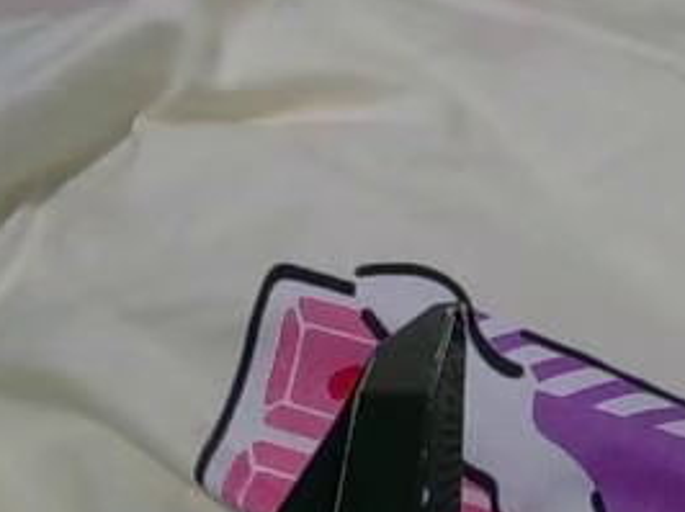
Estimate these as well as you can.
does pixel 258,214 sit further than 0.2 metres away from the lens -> Yes
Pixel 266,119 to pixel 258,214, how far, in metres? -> Roughly 0.031 metres
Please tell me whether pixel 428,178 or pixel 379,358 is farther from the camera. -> Pixel 428,178
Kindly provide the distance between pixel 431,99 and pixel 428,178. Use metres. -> Roughly 0.023 metres
